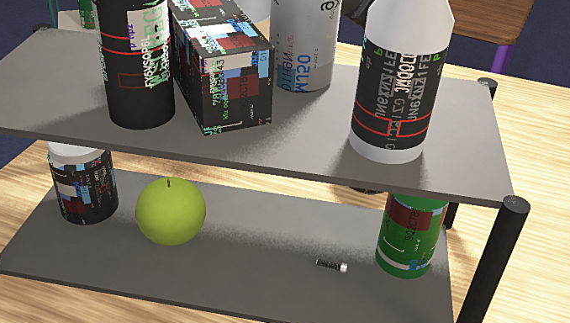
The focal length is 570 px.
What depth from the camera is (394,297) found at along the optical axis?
0.619m

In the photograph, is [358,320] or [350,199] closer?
[358,320]

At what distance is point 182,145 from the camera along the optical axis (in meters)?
0.482

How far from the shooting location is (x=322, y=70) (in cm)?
54.7

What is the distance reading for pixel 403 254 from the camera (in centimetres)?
61.8

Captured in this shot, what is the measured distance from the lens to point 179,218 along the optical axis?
2.020 feet

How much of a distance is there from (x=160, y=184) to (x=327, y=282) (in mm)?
216

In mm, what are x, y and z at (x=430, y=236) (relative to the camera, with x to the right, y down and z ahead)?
(154, 80, 604)

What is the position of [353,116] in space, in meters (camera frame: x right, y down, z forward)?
(0.058, -0.038, 0.484)

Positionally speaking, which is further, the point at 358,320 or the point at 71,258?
the point at 71,258

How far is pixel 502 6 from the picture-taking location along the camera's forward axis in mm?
1777

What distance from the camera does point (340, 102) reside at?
0.552 m

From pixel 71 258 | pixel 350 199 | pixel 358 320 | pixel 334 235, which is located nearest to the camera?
pixel 358 320

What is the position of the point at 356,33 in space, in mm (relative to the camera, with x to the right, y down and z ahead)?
(336, -600, 2645)

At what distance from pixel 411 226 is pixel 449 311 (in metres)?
0.103

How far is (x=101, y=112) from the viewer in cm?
51.6

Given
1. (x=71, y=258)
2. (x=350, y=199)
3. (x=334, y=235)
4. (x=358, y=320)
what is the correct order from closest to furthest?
1. (x=358, y=320)
2. (x=71, y=258)
3. (x=334, y=235)
4. (x=350, y=199)

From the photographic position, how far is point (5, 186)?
73.5 centimetres

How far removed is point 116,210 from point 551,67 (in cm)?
228.2

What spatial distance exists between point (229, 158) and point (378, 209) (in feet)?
1.065

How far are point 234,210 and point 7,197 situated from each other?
0.292 metres

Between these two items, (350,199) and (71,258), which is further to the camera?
(350,199)

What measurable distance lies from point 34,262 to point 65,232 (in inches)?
2.04
